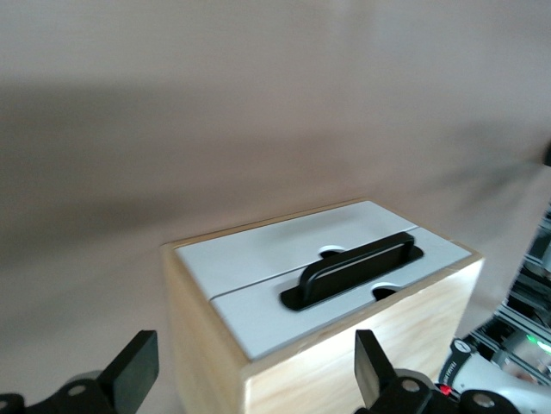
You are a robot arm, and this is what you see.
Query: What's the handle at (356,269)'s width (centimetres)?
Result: About 4.0 centimetres across.
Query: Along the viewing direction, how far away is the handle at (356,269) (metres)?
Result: Looks like 0.344 metres.
